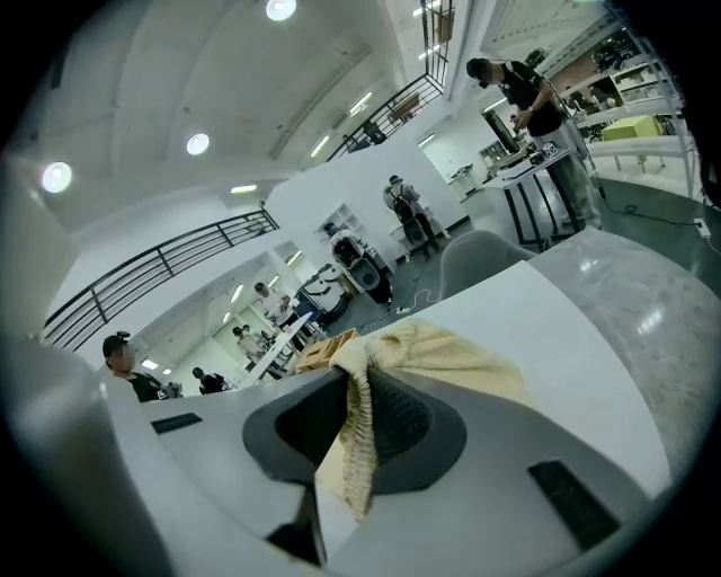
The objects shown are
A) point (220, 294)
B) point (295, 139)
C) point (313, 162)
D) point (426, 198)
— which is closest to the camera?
point (426, 198)

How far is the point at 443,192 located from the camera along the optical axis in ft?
9.826

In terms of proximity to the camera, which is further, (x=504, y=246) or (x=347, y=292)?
(x=347, y=292)

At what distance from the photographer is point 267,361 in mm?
1557

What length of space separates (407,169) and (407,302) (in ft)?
8.822

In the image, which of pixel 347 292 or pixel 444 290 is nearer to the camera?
pixel 444 290

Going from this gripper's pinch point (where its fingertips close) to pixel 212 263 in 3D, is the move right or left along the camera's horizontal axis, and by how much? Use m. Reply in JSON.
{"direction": "left", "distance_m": 3.029}

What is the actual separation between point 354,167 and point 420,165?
1388 millimetres

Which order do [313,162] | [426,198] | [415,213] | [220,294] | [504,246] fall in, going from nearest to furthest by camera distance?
1. [504,246]
2. [415,213]
3. [426,198]
4. [220,294]
5. [313,162]

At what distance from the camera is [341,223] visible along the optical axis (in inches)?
150.29

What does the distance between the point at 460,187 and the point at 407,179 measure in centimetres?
280.3

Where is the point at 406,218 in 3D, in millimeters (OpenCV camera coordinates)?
(810, -1172, 2855)

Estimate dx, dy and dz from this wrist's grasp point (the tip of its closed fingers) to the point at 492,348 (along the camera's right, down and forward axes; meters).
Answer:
(0.281, 0.081, 0.181)

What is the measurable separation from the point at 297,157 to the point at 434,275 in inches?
318.53

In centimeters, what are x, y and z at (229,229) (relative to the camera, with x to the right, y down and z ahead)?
(-330.7, -137.7, 355.4)

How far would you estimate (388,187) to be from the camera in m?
3.235

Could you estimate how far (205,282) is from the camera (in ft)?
8.501

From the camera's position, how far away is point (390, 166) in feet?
10.064

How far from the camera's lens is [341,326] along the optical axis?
320.6cm

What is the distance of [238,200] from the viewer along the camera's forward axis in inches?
201.19

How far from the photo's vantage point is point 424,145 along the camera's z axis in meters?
4.310

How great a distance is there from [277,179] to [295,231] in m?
3.151

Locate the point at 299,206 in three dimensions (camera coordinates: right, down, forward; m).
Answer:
(-1.569, -1.974, 3.992)

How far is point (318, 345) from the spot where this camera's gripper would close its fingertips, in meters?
0.652

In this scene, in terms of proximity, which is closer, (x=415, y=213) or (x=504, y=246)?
(x=504, y=246)

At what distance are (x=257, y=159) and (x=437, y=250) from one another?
702.8 cm

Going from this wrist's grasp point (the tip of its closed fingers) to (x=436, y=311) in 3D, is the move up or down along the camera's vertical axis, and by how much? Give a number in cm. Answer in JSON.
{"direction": "down", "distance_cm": 3.6}
